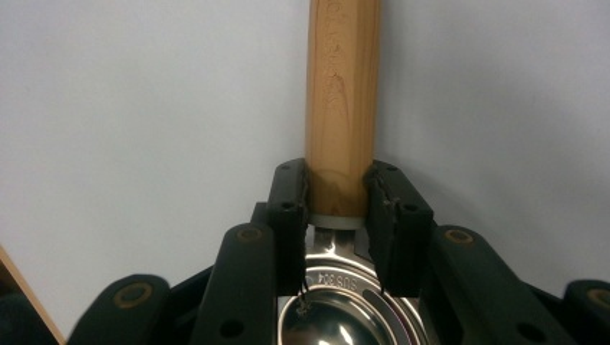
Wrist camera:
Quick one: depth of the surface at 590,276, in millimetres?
About 106 millimetres

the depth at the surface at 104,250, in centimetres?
About 13.9 centimetres

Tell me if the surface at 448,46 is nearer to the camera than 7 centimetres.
No

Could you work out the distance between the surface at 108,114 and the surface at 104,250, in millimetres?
About 61 millimetres

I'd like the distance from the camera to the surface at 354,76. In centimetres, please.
About 8.8 centimetres

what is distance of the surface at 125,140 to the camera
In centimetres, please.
About 13.4 centimetres

